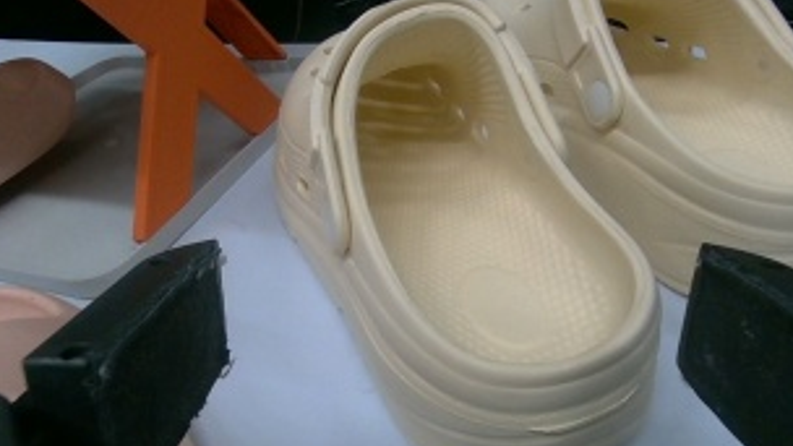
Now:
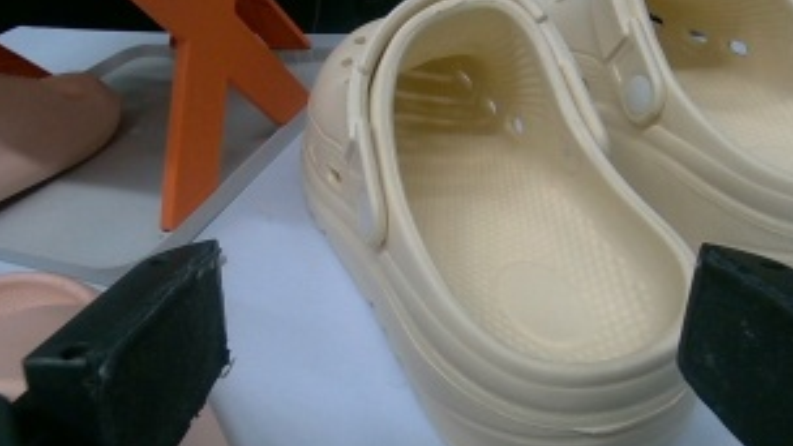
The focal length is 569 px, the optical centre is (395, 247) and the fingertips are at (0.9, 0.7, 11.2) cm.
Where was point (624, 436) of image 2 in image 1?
[580, 434]
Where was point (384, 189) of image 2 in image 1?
[347, 197]
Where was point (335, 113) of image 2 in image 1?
[301, 123]
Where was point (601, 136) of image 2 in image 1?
[558, 142]
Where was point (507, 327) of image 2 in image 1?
[468, 330]
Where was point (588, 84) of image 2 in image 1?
[550, 91]
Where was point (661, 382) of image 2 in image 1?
[613, 379]
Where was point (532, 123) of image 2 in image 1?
[496, 130]
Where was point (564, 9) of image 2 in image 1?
[529, 17]
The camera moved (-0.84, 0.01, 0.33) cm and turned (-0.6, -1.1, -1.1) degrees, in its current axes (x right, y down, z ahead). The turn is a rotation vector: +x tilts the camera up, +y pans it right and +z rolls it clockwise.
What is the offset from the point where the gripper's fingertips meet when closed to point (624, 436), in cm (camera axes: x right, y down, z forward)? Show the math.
Match in image 1: (580, 434)
Lens distortion: small
With the camera's turn undone = (580, 434) rotated by (0.6, 1.1, 1.1) degrees = (588, 432)
Shift in x = 588 - 624 = -36 px
Pixels from centre = 588 - 395 = 193 px
Depth = (focal length · move right - pixels from centre · move ahead) / shift = (569 · (-0.84) - 193 · 0.33) / (-36) = (-477.96 - 63.69) / (-36) = -541.65 / (-36) = 15.0 cm
Right of the camera = (x - centre x) · depth / focal length = (624 - 395) · 15.0 / 569 = 6.0 cm
Down from the camera = (y - centre y) · depth / focal length = (436 - 247) · 15.0 / 569 = 5.0 cm
Offset = (right, down, depth) - fingertips = (6.0, 5.0, 15.0) - (0.9, 0.7, 11.2) = (5.1, 4.3, 3.8) cm
Would the fingertips close on that exact spot? no
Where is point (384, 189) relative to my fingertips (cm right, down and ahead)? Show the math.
Match in image 1: (347, 197)
Lens distortion: small
With the camera's turn undone = (347, 197) rotated by (0.6, 1.1, 1.1) degrees = (359, 190)
Shift in x = 359 - 384 = -25 px
Pixels from centre = 359 - 395 = -36 px
Depth = (focal length · move right - pixels from centre · move ahead) / shift = (569 · (-0.84) - (-36) · 0.33) / (-25) = (-477.96 - (-11.88)) / (-25) = -466.08 / (-25) = 18.6 cm
Right of the camera = (x - centre x) · depth / focal length = (384 - 395) · 18.6 / 569 = -0.4 cm
Down from the camera = (y - centre y) · depth / focal length = (189 - 247) · 18.6 / 569 = -1.9 cm
Offset = (right, down, depth) - fingertips = (-0.4, -1.9, 18.6) - (0.9, 0.7, 11.2) = (-1.3, -2.6, 7.4) cm
Would the fingertips close on that exact spot? no
